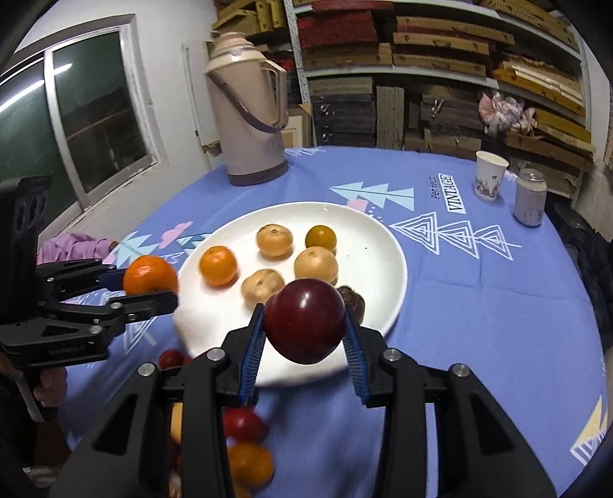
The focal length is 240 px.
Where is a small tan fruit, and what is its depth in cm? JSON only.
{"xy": [263, 284], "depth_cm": 22.5}
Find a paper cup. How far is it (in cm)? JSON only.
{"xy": [490, 165], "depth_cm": 30.9}
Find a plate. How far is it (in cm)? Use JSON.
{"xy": [369, 254], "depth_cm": 27.1}
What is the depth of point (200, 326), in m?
0.223
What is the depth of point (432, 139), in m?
1.075
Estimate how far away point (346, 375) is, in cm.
17.9
